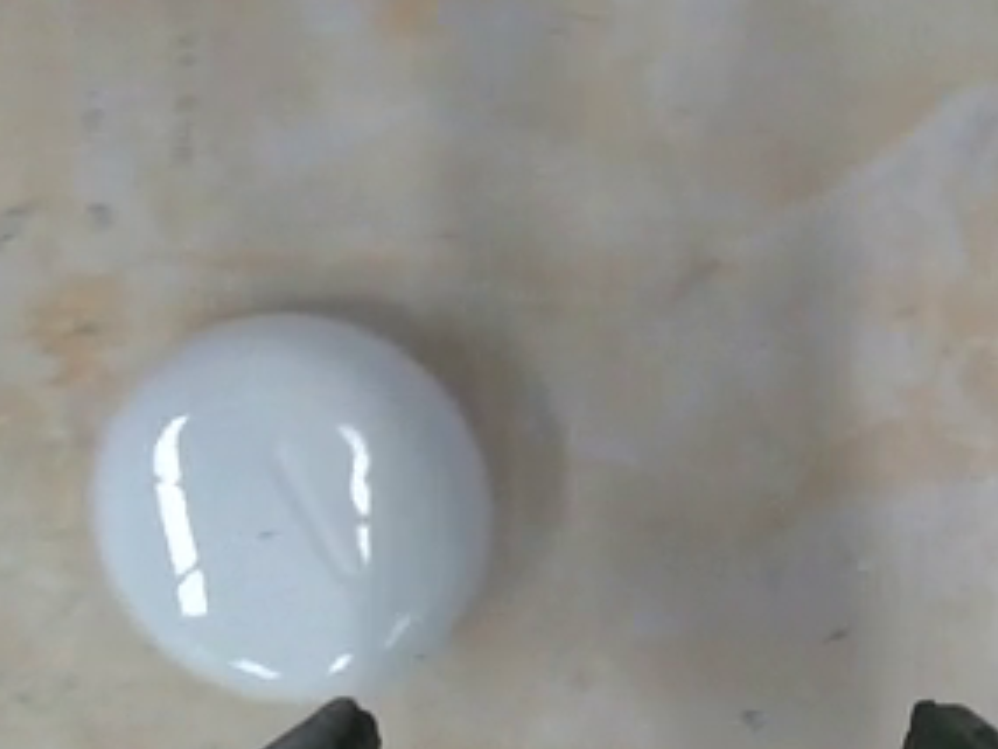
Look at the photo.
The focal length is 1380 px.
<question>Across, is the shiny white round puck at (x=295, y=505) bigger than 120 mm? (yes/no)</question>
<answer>no</answer>
